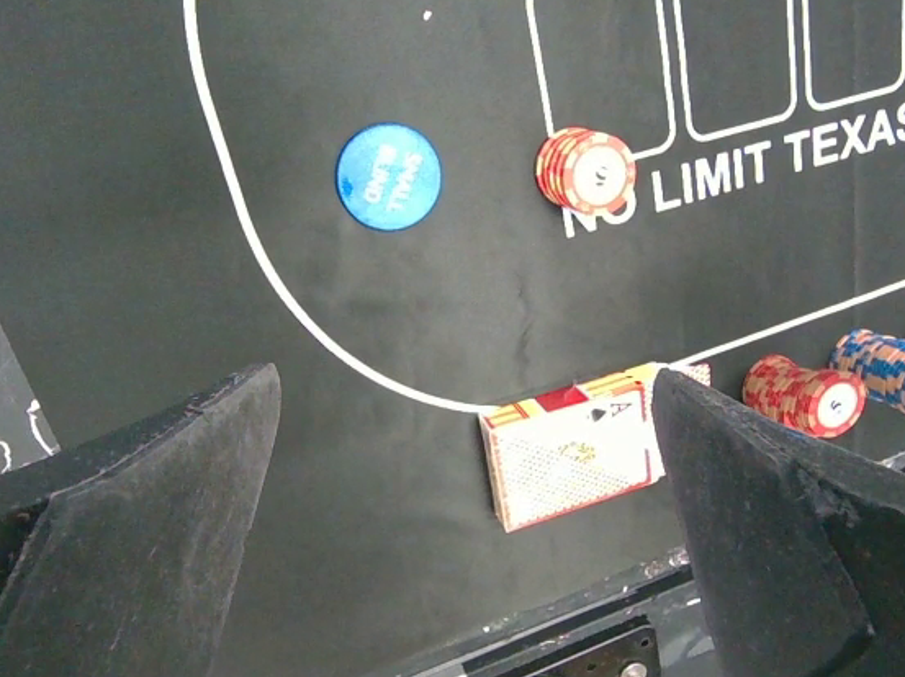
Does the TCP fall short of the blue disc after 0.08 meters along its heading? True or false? True
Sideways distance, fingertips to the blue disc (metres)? left 0.037
